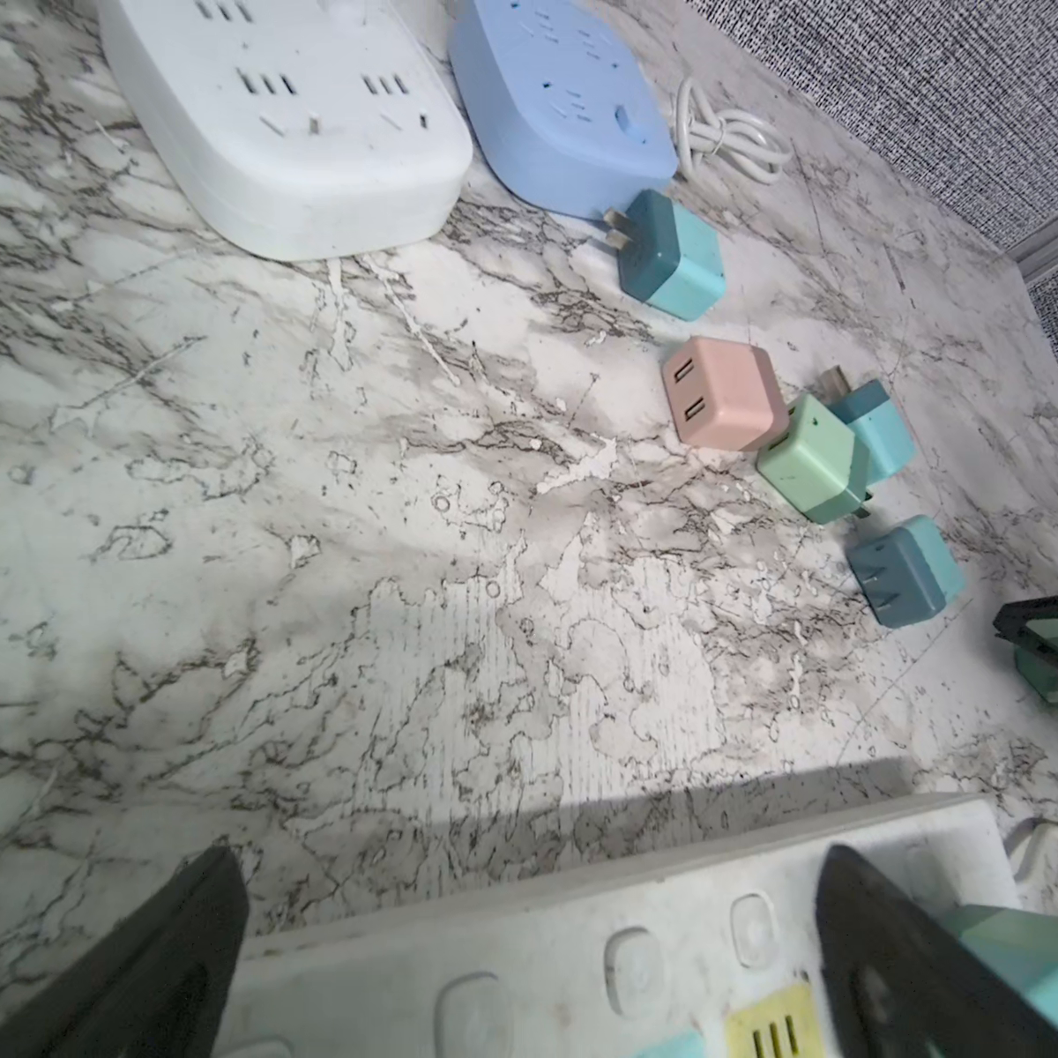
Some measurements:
Would moving the teal plug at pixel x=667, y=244 leftward in the camera view bring it horizontally closer to the white power strip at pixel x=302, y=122?
A: yes
B: no
Answer:
A: yes
If the arm on the image's left takes whichever of the two is further left, which does it take, the white power strip or the teal plug?
A: the white power strip
B: the teal plug
Answer:
A: the white power strip
Moving straight at a fixed speed, which of the white power strip or the teal plug would take the camera more seconds to touch?
A: the white power strip
B: the teal plug
Answer:
B: the teal plug
